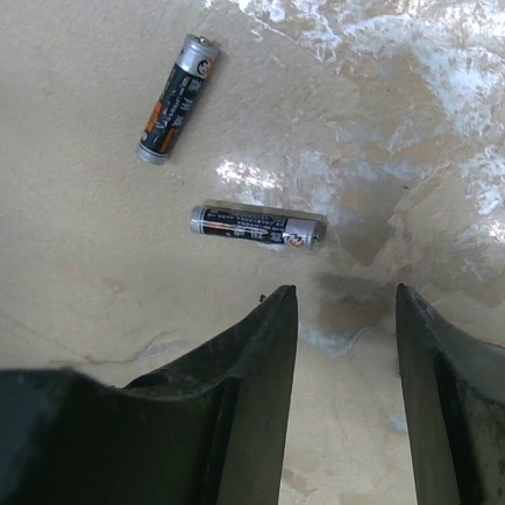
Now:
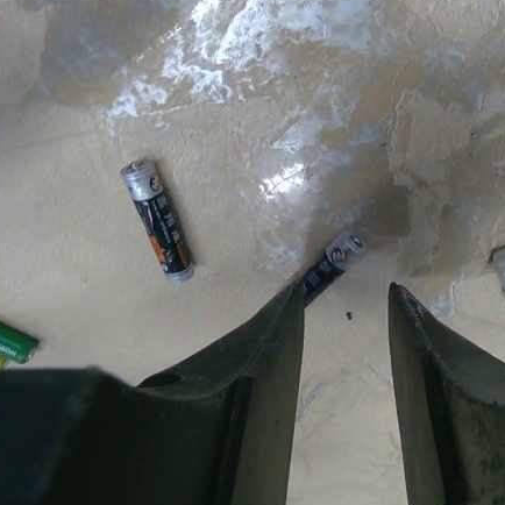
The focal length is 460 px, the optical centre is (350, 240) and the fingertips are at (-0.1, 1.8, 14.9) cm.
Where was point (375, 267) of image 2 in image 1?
[318, 272]
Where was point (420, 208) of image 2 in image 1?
[390, 253]
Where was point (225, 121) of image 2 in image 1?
[308, 74]
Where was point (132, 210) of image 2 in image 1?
[161, 72]
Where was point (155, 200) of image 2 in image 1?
[190, 78]
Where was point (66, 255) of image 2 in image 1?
[53, 58]
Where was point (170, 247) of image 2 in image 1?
[164, 125]
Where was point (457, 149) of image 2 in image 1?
[451, 230]
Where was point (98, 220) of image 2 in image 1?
[119, 56]
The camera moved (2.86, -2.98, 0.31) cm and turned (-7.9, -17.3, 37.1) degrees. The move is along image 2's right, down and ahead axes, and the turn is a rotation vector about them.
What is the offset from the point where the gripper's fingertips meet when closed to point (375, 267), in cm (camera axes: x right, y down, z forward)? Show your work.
Same point in image 1: (318, 272)
Lens distortion: small
Corrected for the turn = (318, 272) rotated by (7.9, 17.3, -37.1) degrees = (456, 181)
Shift in y = 181 − 267 = -86 px
Pixels from centre = 181 − 240 = -59 px
Depth = (focal length × move down − pixels from centre × move ahead) ÷ shift = (460 × (-2.98) − (-59) × 0.31) ÷ (-86) = (-1370.8 − (-18.29)) ÷ (-86) = -1352.51 ÷ (-86) = 15.7 cm
Right of the camera = (x − centre x) × depth ÷ focal length = (375 − 350) × 15.7 ÷ 460 = 0.9 cm
Down from the camera = (y − centre y) × depth ÷ focal length = (267 − 240) × 15.7 ÷ 460 = 0.9 cm
From the fingertips = (right, down, depth) − fingertips = (0.9, 0.9, 15.7) − (-0.1, 1.8, 14.9) = (1.0, -0.9, 0.8) cm
Is that point where the fingertips would close? maybe
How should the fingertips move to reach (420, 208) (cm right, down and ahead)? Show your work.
Same point in image 1: (390, 253)
Lens distortion: small
Corrected for the turn = (390, 253) rotated by (7.9, 17.3, -37.1) degrees = (508, 117)
Shift in y = 117 − 208 = -91 px
Pixels from centre = 117 − 240 = -123 px
Depth = (focal length × move down − pixels from centre × move ahead) ÷ shift = (460 × (-2.98) − (-123) × 0.31) ÷ (-91) = (-1370.8 − (-38.13)) ÷ (-91) = -1332.67 ÷ (-91) = 14.6 cm
Right of the camera = (x − centre x) × depth ÷ focal length = (420 − 350) × 14.6 ÷ 460 = 2.2 cm
Down from the camera = (y − centre y) × depth ÷ focal length = (208 − 240) × 14.6 ÷ 460 = -1.0 cm
From the fingertips = (right, down, depth) − fingertips = (2.2, -1.0, 14.6) − (-0.1, 1.8, 14.9) = (2.3, -2.8, -0.3) cm
Is that point where the fingertips would close? no
